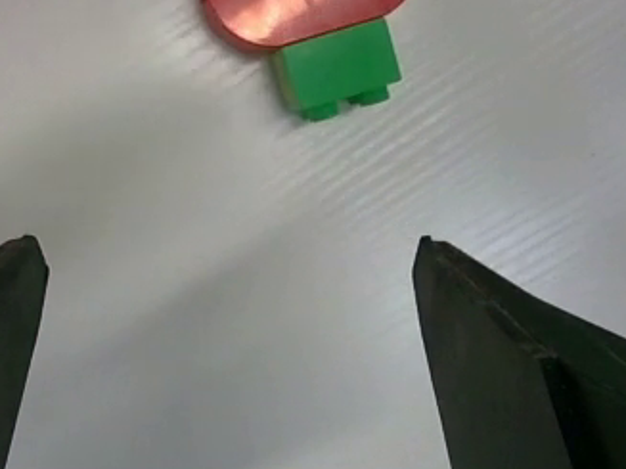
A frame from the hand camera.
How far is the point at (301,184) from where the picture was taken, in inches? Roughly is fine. 10
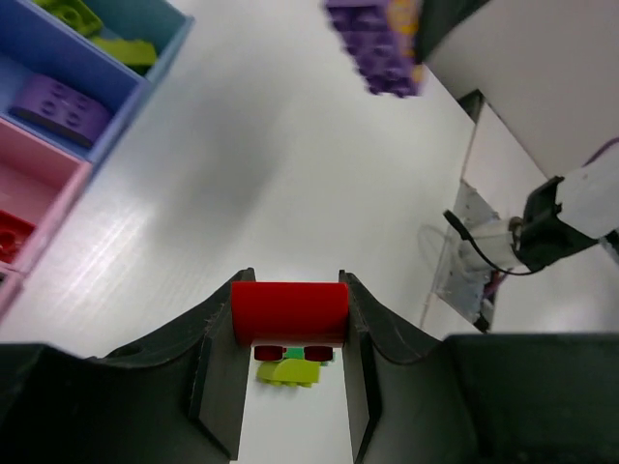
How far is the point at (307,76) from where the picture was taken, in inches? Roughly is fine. 18
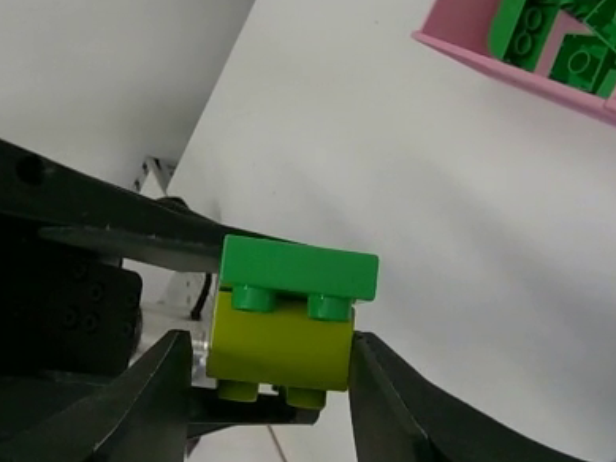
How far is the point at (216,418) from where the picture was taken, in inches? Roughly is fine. 6
